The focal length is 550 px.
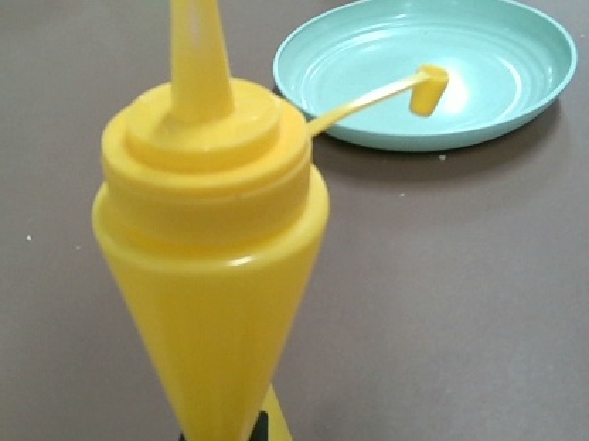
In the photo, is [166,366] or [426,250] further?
[426,250]

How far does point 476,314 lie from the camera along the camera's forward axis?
252 millimetres

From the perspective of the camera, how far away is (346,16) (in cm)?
44.6

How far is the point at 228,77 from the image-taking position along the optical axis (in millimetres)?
87

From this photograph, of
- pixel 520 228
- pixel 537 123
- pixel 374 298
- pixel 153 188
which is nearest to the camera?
pixel 153 188

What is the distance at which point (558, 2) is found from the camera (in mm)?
468

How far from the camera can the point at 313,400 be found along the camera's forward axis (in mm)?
229

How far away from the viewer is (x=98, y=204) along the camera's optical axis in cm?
8.7

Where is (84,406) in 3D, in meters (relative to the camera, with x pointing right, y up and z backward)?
(-0.094, -0.084, -0.237)

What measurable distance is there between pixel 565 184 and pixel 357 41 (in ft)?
0.67

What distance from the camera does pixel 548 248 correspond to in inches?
10.88

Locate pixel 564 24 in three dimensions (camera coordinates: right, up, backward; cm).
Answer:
(20.8, 15.1, -43.9)

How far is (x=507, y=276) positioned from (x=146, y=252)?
0.22 m

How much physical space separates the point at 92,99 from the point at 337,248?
265mm

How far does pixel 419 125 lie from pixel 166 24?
0.979 feet

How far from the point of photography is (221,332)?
94 mm

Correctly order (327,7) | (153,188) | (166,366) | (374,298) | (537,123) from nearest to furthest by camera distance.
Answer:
(153,188) < (166,366) < (374,298) < (537,123) < (327,7)

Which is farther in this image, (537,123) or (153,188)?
(537,123)

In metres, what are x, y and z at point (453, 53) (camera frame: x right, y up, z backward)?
(0.116, 0.123, -0.413)

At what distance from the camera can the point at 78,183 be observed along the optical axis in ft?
1.18

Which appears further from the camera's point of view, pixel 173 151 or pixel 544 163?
pixel 544 163

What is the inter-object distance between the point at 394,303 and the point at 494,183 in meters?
0.10

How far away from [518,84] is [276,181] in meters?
0.33
